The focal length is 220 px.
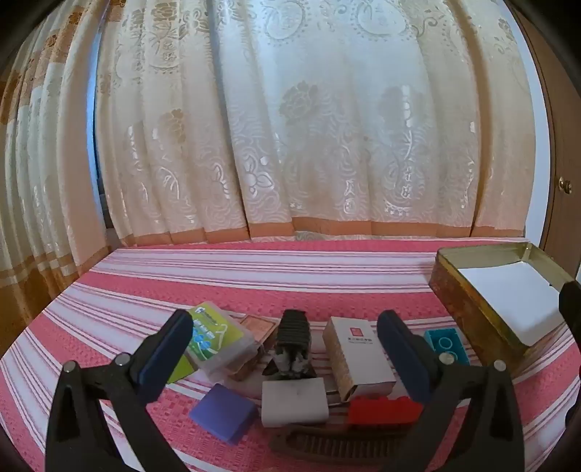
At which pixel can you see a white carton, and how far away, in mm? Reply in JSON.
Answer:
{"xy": [358, 354], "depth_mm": 150}

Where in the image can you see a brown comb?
(337, 440)

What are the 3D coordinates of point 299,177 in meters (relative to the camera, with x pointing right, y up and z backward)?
(0.030, 0.135, -0.408)

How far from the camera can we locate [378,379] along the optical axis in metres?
0.126

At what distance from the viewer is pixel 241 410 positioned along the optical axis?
0.415 feet

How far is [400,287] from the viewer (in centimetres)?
27.4

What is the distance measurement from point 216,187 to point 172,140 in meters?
0.145

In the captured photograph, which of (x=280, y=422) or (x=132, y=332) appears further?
(x=132, y=332)

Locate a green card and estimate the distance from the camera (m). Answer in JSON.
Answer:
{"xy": [217, 339], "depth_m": 0.163}

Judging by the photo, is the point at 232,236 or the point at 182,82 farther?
the point at 232,236

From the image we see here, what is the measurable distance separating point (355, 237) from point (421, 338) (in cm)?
36.6

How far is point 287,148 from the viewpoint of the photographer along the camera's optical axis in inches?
15.40

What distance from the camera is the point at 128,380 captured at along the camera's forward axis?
5.2 cm

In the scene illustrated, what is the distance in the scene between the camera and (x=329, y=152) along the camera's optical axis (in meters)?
0.359

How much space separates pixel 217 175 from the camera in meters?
0.385

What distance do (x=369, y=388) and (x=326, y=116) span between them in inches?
14.86

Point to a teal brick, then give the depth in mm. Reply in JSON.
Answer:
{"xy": [445, 343], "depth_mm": 136}

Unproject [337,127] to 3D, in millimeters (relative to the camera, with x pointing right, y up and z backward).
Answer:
(90, 202, -327)

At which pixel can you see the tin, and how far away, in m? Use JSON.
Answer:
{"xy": [461, 290], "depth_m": 0.192}

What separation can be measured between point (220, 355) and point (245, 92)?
0.378m

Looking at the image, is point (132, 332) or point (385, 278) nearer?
point (132, 332)

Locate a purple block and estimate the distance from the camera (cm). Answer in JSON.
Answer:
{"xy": [223, 412], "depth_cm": 12.4}

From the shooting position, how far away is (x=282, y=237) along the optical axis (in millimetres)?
440
